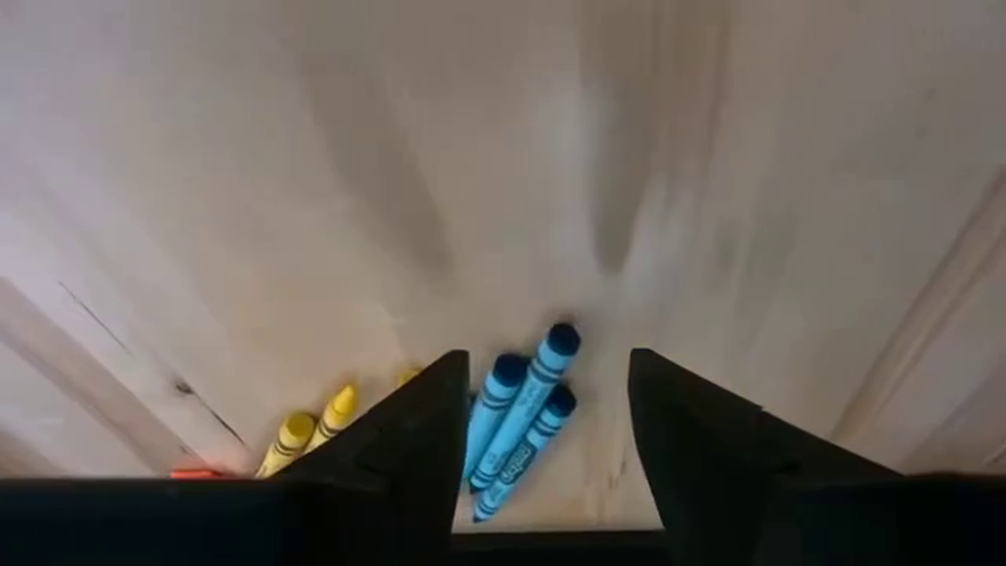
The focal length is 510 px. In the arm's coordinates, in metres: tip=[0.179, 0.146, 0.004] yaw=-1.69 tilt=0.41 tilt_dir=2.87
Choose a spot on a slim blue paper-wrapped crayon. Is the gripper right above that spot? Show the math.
Slim blue paper-wrapped crayon: at (505, 378)
Where the gripper would land: (553, 330)
Error right in the picture: about -0.011 m
Error up in the picture: about -0.016 m
Picture right, in the arm's axes = (cos(yaw), sin(yaw)) = (cos(-1.69), sin(-1.69)) = (-0.119, -0.993)
Picture up, in the arm's axes = (-sin(yaw), cos(yaw)) = (0.993, -0.119)
Move = error right * picture right + error up * picture up = -0.011 * (-0.119, -0.993) + (-0.016) * (0.993, -0.119) = (-0.015, 0.013) m
New position = tip + move = (0.179, 0.146) + (-0.015, 0.013) = (0.164, 0.159) m
Distance to move = sqrt((-0.015)^2 + 0.013^2) = 0.01985 m
Lined up (within 0.02 m)? 0.01985 < 0.02, so yes
